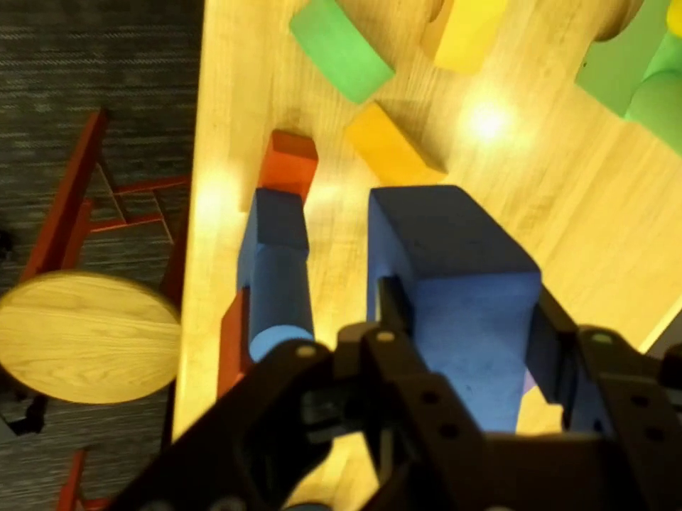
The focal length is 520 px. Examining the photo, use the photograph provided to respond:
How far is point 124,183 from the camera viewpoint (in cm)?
148.2

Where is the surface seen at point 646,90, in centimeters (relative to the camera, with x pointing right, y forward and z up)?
(21.3, 35.2, 11.5)

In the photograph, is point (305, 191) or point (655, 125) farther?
point (305, 191)

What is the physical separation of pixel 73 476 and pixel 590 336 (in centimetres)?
238.5

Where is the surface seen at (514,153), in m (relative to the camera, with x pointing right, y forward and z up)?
(0.159, 0.469, 0.093)

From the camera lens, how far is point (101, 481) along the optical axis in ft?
7.683

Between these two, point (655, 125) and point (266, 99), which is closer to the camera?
point (655, 125)

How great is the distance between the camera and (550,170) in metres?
0.486

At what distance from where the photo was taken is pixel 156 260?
5.437ft

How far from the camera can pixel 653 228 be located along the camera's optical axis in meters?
0.551

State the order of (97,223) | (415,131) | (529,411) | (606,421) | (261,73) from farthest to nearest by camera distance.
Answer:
(97,223)
(529,411)
(415,131)
(261,73)
(606,421)

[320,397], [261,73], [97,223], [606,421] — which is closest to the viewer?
[606,421]

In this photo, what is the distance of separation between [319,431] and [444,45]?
12.36 inches

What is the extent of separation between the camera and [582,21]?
1.314ft

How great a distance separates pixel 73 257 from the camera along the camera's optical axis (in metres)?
1.235

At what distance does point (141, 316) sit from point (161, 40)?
2.376 feet

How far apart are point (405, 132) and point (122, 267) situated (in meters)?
1.429

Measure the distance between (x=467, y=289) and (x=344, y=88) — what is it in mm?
258

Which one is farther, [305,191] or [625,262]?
[625,262]

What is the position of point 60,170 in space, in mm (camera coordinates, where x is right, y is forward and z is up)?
(-747, 1434, 227)

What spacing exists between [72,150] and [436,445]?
153.8cm

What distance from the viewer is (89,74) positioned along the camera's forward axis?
130.3 cm

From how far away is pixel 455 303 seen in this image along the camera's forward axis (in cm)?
14.2
